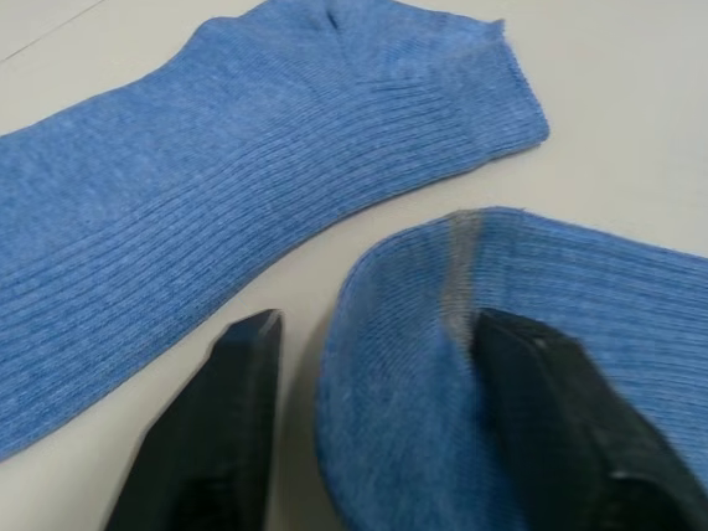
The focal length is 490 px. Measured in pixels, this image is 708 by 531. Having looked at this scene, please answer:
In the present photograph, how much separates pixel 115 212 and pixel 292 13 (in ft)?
0.31

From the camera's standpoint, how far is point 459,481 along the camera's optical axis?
3.15 inches

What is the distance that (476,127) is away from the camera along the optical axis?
134 mm

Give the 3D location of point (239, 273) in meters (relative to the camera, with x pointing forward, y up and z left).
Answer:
(0.103, -0.002, 0.024)

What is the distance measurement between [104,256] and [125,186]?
20mm

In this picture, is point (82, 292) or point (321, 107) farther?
point (321, 107)

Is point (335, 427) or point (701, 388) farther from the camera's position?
point (701, 388)

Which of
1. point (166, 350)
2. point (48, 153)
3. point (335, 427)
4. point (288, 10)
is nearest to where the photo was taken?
point (335, 427)

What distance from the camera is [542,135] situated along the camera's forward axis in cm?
13.7

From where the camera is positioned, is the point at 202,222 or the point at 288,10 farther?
the point at 288,10

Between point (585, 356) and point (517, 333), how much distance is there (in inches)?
0.46

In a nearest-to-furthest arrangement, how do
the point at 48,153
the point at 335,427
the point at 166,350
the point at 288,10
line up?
the point at 335,427 < the point at 166,350 < the point at 48,153 < the point at 288,10

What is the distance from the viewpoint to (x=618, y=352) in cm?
9.8

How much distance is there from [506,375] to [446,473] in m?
0.02

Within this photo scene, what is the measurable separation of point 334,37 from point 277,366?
113mm

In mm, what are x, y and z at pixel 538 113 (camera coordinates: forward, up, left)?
(141, 43, -52)

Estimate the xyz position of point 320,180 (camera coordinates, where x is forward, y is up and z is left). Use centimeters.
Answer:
(12.0, 2.1, 0.8)

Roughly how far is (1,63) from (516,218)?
0.16 metres

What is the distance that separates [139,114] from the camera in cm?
12.8

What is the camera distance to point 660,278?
0.351ft

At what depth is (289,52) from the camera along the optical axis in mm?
147

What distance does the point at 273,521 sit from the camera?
3.15 inches

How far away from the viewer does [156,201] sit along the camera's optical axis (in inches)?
4.37
